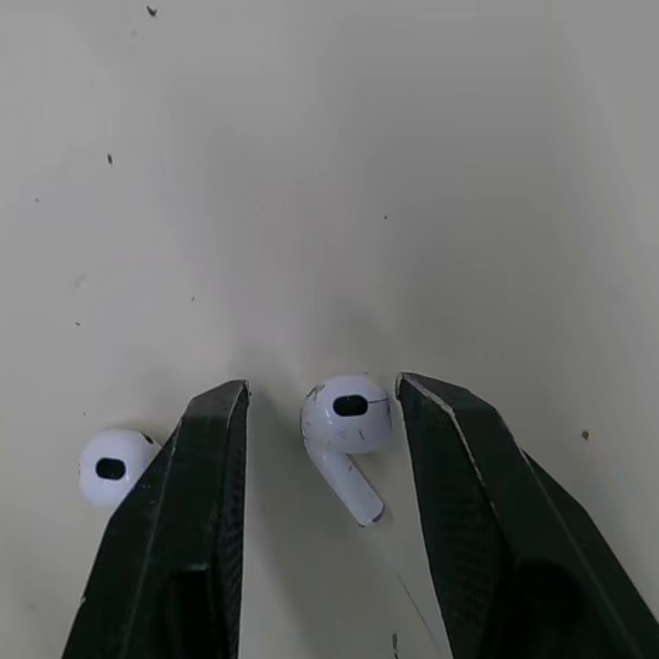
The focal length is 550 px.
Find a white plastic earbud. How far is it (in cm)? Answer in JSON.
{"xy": [344, 418], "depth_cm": 9.7}
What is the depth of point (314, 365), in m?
0.107
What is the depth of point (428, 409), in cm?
8.4
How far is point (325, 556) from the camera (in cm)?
10.7
